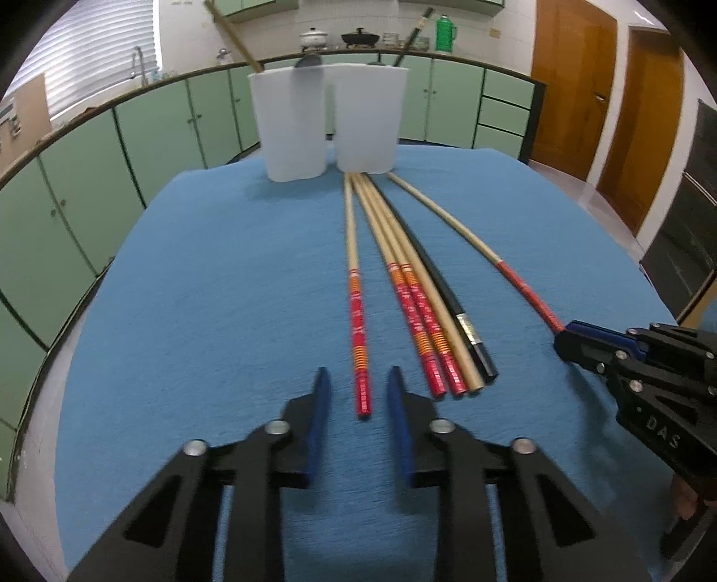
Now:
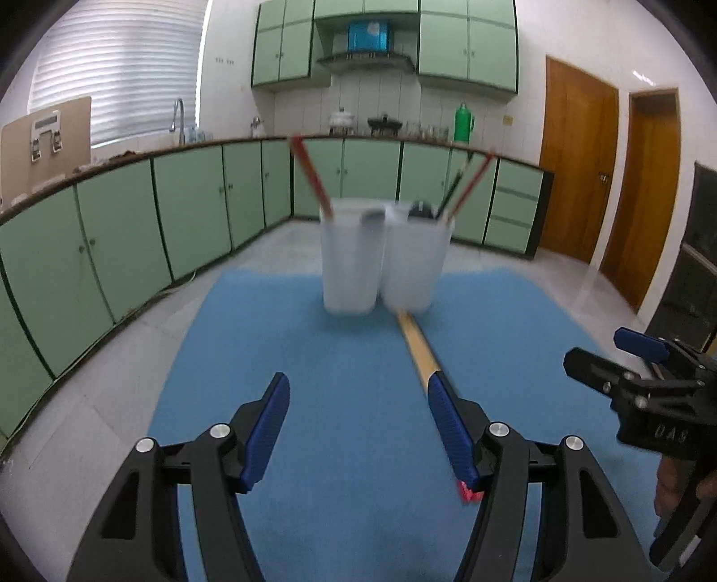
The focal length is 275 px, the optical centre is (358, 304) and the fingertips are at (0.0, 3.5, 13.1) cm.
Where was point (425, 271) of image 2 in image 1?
[377, 124]
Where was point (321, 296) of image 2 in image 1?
[266, 169]
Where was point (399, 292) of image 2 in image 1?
[350, 151]
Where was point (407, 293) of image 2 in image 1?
[360, 151]
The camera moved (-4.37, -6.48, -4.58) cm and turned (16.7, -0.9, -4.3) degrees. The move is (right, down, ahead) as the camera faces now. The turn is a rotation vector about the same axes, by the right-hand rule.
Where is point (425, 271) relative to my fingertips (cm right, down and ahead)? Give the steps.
Match in image 1: (377, 124)
Lens distortion: too large to triangulate
Estimated depth ≈ 31.5 cm
Right of the camera ≈ 7.9 cm
Down from the camera ≈ -3.9 cm
From the fingertips = (right, down, depth) − fingertips = (7.9, -3.9, 31.5) − (0.0, 3.5, 13.1) = (7.9, -7.4, 18.4) cm
If I closed now, would that point be between the fingertips? no
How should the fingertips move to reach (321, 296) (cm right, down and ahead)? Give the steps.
Match in image 1: (266, 169)
Lens distortion: too large to triangulate
Estimated depth ≈ 37.2 cm
Right of the camera = (x − centre x) × depth ÷ focal length = (321 − 358) × 37.2 ÷ 275 = -5.0 cm
Down from the camera = (y − centre y) × depth ÷ focal length = (296 − 304) × 37.2 ÷ 275 = -1.1 cm
From the fingertips = (right, down, depth) − fingertips = (-5.0, -1.1, 37.2) − (0.0, 3.5, 13.1) = (-5.0, -4.6, 24.1) cm
If I closed now, would that point be between the fingertips? no
